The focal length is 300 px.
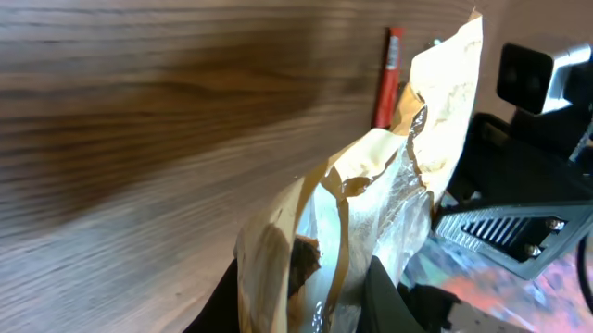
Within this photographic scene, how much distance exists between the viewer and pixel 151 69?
0.462 feet

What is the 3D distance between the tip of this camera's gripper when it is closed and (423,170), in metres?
0.073

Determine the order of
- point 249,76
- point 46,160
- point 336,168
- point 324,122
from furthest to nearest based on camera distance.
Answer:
point 324,122 > point 249,76 > point 46,160 > point 336,168

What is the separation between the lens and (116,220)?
0.505 ft

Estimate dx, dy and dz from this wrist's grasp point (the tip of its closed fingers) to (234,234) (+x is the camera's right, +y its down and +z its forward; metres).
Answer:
(-0.047, 0.018, 0.138)

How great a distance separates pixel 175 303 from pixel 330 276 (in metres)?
0.176

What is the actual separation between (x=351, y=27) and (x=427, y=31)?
0.636 feet

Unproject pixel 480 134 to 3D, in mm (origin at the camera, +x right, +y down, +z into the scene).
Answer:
(147, -26, 239)

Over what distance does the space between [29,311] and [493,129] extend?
1.013 feet

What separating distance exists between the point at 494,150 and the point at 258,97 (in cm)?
17.6

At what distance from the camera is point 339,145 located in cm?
31.3

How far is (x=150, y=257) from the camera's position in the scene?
0.586ft

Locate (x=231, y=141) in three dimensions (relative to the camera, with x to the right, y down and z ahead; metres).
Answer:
(-0.043, -0.017, 0.196)

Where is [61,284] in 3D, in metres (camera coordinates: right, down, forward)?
(-0.114, 0.057, 0.144)

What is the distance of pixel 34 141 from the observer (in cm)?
11.6

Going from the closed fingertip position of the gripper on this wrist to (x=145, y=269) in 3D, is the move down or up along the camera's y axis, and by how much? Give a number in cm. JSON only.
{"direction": "down", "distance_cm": 2.8}

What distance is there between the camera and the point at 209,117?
176 millimetres

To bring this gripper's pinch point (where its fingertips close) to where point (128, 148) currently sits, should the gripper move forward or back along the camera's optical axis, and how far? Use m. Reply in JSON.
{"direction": "forward", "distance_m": 0.050}

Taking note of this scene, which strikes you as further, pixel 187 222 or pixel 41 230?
pixel 187 222

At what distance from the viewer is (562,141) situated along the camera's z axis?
7.63 inches

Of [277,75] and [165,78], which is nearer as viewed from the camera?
[165,78]

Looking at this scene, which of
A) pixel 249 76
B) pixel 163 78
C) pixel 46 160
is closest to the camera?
pixel 46 160

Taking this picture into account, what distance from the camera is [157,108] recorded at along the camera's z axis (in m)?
0.150

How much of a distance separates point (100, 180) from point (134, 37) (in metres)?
0.068

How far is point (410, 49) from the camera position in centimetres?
37.0

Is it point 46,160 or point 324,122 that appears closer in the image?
point 46,160

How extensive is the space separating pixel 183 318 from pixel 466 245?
0.201 meters
